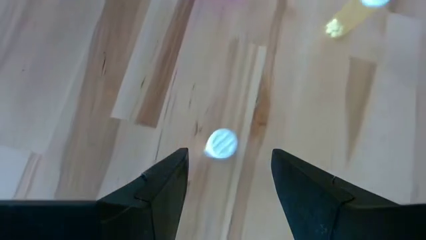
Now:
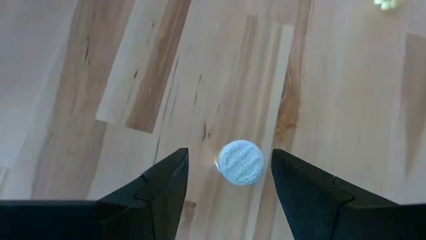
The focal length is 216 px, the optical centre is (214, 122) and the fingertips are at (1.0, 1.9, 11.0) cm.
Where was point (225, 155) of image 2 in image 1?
[213, 139]
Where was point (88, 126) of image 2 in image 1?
[104, 122]
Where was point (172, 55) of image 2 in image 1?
[171, 70]
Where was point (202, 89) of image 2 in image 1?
[195, 94]
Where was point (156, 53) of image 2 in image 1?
[159, 67]
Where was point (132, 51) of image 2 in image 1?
[139, 65]
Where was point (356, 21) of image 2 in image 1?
[313, 44]
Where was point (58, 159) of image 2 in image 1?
[80, 151]
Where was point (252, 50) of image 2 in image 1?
[234, 65]
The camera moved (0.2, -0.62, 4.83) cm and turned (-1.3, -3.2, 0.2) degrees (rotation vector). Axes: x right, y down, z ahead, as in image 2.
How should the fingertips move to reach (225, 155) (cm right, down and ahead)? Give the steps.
In image 1: (213, 139)
Lens distortion: small
Corrected for the turn = (213, 139) rotated by (1.3, 3.2, -0.2) degrees = (225, 134)
Disparity in y = 134 - 155 = -21 px
Pixels from centre = 134 - 122 = 12 px
Depth = (focal length × move down - pixels from centre × move ahead) / disparity = (216 × (-0.62) - 12 × 4.83) / (-21) = (-133.92 - 57.96) / (-21) = -191.88 / (-21) = 9.1 cm
Right of the camera = (x - centre x) × depth / focal length = (225 - 214) × 9.1 / 216 = 0.5 cm
Down from the camera = (y - centre y) × depth / focal length = (155 - 122) × 9.1 / 216 = 1.4 cm
Offset = (right, down, depth) - fingertips = (0.5, 1.4, 9.1) - (1.0, 1.9, 11.0) = (-0.5, -0.5, -1.9) cm
If I closed now, would that point be between the fingertips? maybe
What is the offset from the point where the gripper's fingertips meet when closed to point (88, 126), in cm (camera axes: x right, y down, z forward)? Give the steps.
In image 1: (104, 122)
Lens distortion: small
Corrected for the turn = (104, 122) rotated by (1.3, 3.2, -0.2) degrees = (119, 118)
Disparity in x = 119 - 88 = 31 px
Pixels from centre = 119 - 214 = -95 px
Depth = (focal length × move right - pixels from centre × move ahead) / disparity = (216 × 0.2 - (-95) × 4.83) / 31 = (43.2 - (-458.85)) / 31 = 502.05 / 31 = 16.2 cm
Right of the camera ≈ -9.6 cm
Down from the camera ≈ 0.3 cm
Offset = (right, down, depth) - fingertips = (-9.6, 0.3, 16.2) - (1.0, 1.9, 11.0) = (-10.6, -1.6, 5.2) cm
If I closed now, would that point be between the fingertips? no
